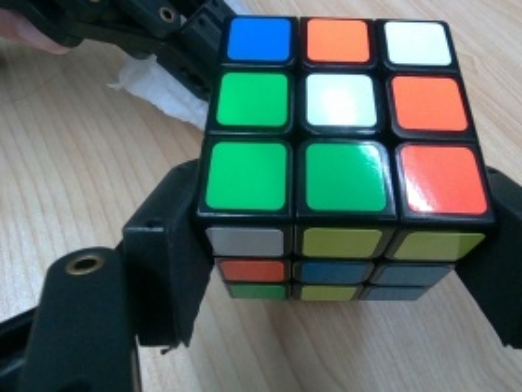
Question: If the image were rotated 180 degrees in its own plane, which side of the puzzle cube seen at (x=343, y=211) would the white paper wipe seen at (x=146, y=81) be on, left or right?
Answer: Right.

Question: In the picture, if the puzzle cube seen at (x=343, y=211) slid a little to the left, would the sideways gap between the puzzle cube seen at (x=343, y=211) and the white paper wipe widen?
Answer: No.

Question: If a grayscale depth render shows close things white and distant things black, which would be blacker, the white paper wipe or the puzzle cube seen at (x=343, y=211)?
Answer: The white paper wipe.

